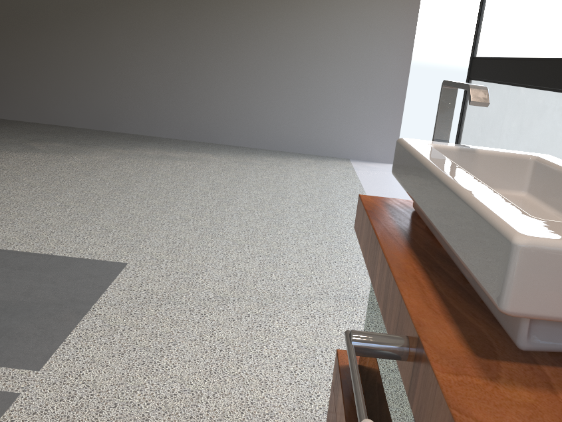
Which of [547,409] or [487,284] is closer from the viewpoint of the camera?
[547,409]

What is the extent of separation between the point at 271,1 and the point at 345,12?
29.8 inches

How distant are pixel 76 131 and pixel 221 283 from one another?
158 inches

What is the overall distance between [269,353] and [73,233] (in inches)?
57.4

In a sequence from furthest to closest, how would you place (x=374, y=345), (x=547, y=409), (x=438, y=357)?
(x=374, y=345), (x=438, y=357), (x=547, y=409)

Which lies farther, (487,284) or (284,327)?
(284,327)

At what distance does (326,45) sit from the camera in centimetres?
596

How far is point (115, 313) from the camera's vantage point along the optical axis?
2.22m

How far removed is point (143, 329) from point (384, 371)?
124 cm

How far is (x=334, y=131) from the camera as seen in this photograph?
618cm

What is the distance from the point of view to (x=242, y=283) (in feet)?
8.64

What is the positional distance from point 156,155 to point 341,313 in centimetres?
327

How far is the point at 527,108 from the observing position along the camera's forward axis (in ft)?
12.0

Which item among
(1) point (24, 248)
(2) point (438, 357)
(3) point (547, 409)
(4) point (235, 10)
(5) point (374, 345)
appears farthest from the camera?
(4) point (235, 10)

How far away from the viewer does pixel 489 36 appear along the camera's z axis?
4.21 m

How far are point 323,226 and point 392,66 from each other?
2.96 meters

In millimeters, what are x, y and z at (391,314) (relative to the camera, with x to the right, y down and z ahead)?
(160, 150, 857)

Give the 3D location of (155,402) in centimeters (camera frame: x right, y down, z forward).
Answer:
(-36, 55, 171)

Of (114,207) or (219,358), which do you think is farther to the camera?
(114,207)

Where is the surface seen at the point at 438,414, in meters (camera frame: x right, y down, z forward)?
(0.15, 0.20, 0.58)

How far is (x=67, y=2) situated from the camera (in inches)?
234

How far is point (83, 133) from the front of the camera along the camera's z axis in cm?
595

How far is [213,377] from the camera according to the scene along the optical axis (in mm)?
1867
